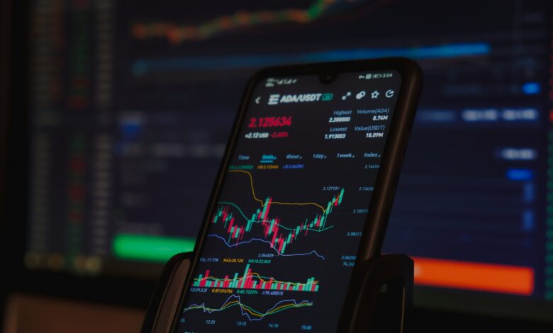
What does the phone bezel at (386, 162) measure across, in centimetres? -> 8.2 centimetres.
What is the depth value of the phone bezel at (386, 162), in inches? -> 18.8 inches.
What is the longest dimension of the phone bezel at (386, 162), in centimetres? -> 14.8 centimetres.
